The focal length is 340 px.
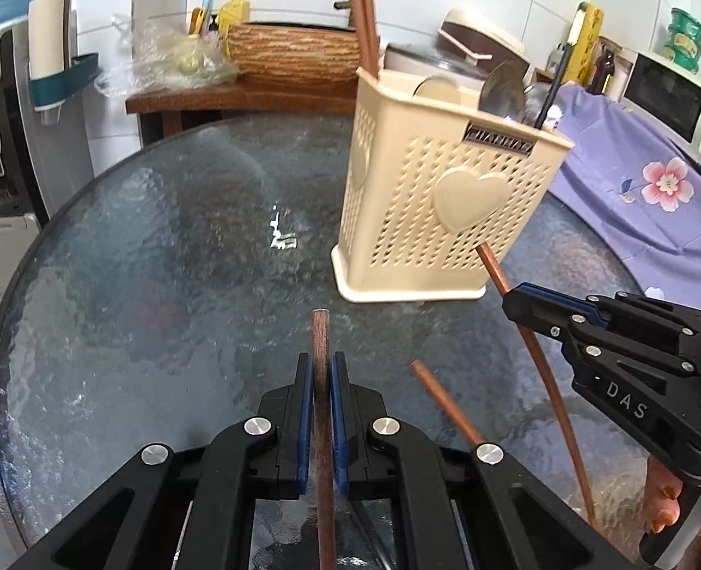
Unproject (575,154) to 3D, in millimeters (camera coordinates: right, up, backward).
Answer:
(570, 316, -649)

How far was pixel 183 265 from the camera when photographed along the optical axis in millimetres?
249

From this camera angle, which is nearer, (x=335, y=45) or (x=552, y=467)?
(x=552, y=467)

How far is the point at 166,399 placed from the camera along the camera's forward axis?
0.569 feet

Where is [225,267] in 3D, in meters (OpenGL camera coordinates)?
(-0.101, 0.014, -0.257)

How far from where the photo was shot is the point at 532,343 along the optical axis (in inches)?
6.85

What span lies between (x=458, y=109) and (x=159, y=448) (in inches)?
7.29

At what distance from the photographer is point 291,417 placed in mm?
84

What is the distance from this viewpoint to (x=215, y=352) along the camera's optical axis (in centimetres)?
20.4

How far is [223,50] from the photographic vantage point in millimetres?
655

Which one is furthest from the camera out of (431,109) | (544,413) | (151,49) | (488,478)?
(151,49)

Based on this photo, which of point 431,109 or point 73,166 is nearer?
point 431,109

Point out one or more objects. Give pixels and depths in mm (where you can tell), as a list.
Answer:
- white microwave [680, 105]
- woven brown basket [294, 52]: 568 mm

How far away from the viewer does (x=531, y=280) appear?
0.322 metres

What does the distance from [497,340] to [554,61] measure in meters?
1.317

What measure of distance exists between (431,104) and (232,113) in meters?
0.684

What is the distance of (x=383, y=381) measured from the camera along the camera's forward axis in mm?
214

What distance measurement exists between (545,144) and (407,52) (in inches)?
25.08
